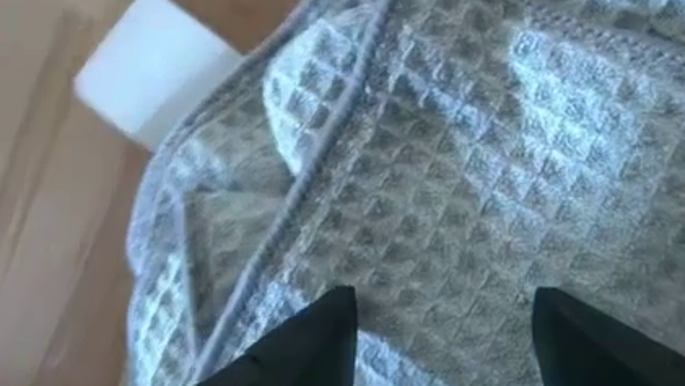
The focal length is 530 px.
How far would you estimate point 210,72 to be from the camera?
0.15 metres

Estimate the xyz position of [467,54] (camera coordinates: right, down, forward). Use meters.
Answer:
(0.027, -0.030, 0.114)

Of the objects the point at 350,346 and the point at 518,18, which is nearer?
the point at 350,346

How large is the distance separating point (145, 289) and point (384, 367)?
0.06 m

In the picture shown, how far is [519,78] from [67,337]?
152 mm

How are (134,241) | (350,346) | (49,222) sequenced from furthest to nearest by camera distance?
(49,222) > (134,241) > (350,346)

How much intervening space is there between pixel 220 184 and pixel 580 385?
0.09m

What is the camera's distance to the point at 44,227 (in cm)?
16.7

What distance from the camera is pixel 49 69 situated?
0.16 m

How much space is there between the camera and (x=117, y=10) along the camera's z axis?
0.16 metres

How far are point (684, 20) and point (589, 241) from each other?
1.96 inches

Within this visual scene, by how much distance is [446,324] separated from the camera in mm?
110

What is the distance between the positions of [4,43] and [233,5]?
2.70 inches

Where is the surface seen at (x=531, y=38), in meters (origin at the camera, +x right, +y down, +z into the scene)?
(0.041, -0.033, 0.111)

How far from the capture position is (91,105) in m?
0.16

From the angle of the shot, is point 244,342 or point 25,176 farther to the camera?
point 25,176

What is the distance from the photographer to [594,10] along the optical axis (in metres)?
0.11

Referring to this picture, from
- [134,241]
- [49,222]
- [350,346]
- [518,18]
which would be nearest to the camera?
[350,346]

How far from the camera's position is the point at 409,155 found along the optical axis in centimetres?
11.7

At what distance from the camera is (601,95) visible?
0.10 metres

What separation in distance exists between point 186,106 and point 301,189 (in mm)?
53

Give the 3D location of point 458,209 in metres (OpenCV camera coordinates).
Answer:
(0.025, 0.004, 0.113)

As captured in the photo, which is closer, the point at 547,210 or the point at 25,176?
the point at 547,210
